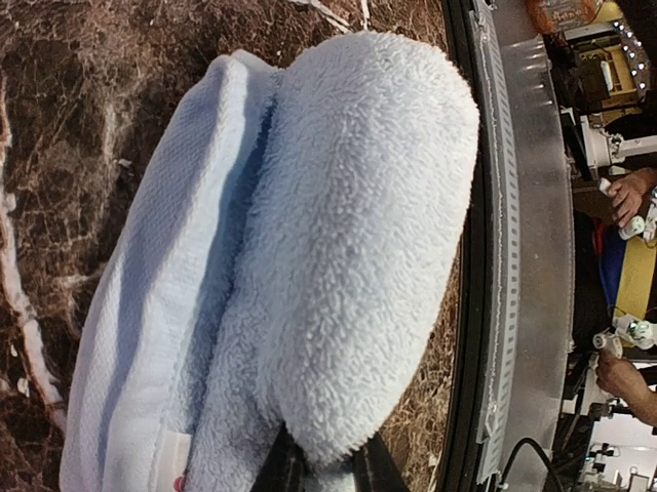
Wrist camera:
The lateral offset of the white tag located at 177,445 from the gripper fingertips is 4.2 centimetres left.
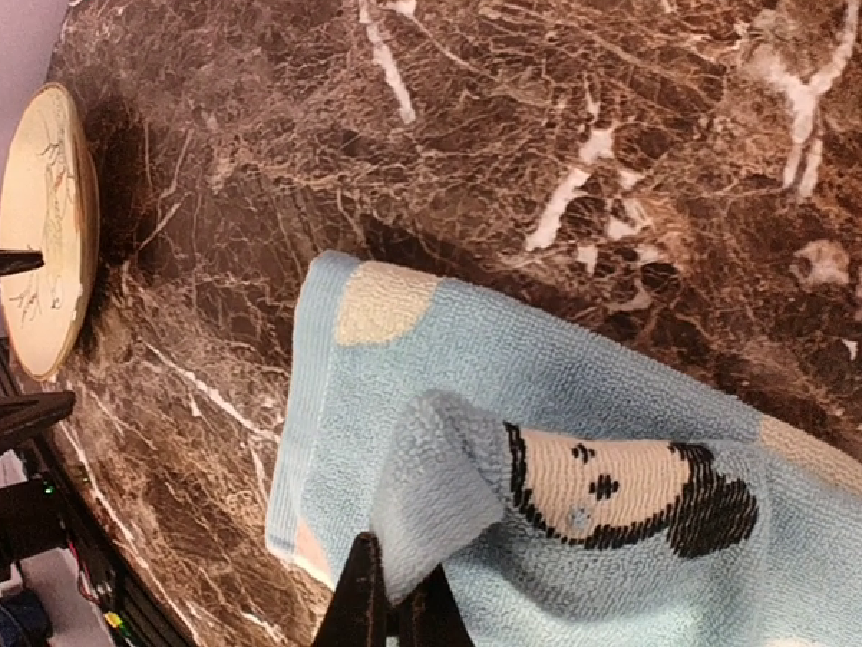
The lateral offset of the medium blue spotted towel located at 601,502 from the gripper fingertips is 4.4 centimetres right.
